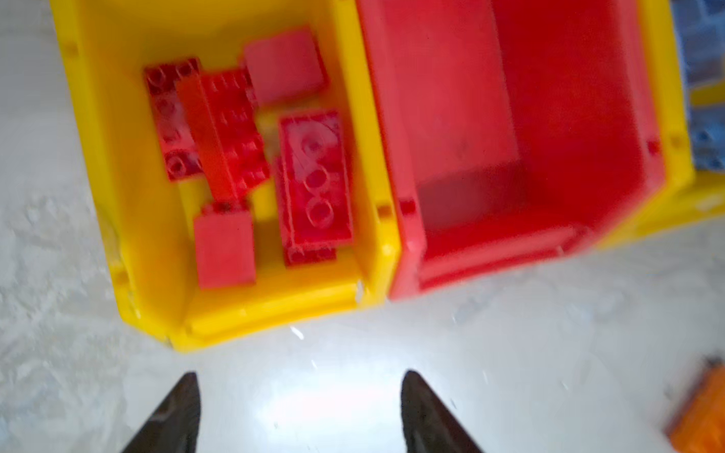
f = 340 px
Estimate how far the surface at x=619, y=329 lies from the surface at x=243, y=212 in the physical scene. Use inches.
About 10.6 inches.

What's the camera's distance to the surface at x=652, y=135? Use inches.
About 6.7 inches.

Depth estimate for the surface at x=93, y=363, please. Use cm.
About 20.2 centimetres.

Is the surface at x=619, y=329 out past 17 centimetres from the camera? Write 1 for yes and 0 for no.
1

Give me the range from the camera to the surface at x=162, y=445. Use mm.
About 61 millimetres.

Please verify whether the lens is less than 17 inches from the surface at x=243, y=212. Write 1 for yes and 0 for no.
1

